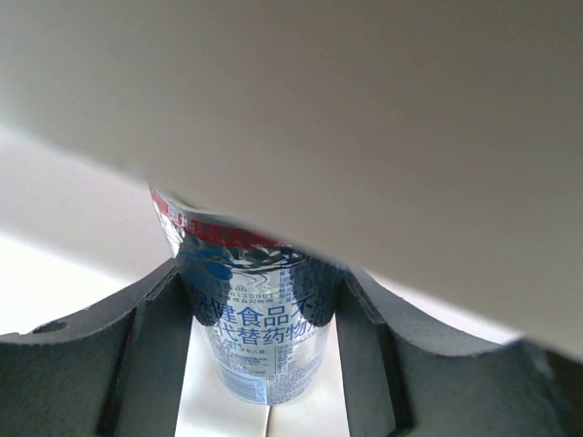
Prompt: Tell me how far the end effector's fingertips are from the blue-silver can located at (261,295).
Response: Looks like 4.4 centimetres.

